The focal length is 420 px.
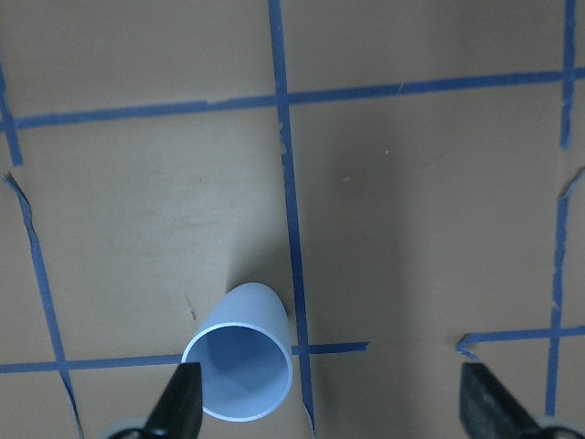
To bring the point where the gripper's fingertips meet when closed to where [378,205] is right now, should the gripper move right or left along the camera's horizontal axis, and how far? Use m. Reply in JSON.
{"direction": "right", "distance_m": 0.063}

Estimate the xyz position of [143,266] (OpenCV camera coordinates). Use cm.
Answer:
(-14.2, 4.2, 39.5)

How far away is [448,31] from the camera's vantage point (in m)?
0.346

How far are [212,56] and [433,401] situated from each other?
1.269 feet

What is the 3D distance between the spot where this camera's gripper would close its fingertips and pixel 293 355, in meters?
0.266

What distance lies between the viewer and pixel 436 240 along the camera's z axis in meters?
0.386

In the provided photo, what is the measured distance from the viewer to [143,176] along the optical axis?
0.376m

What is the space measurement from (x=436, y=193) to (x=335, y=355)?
7.17 inches

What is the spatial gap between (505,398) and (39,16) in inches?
16.32

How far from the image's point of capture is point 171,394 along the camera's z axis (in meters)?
0.122

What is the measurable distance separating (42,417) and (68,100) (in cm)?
32.2

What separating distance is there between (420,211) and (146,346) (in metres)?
0.291

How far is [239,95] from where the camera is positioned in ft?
1.177

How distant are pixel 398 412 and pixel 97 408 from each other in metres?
0.307

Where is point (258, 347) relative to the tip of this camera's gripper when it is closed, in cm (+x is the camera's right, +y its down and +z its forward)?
(-4.6, 5.6, 22.2)

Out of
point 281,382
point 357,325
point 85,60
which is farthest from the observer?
point 357,325

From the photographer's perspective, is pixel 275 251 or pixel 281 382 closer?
pixel 281 382

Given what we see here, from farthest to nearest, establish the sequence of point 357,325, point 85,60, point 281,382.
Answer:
point 357,325 → point 85,60 → point 281,382

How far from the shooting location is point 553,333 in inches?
15.94

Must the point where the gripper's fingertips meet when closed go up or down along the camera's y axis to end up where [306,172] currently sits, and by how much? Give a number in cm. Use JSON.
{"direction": "up", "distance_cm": 10.0}

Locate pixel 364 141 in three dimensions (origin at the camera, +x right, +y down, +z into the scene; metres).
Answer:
(0.060, -0.069, 0.366)

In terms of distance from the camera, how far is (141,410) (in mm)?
431

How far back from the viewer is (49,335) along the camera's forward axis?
41.3 centimetres

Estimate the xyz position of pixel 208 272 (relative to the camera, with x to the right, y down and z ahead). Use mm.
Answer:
(-80, 48, 396)

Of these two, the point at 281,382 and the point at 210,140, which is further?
the point at 210,140

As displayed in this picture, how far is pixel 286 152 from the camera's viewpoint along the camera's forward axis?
1.211 feet
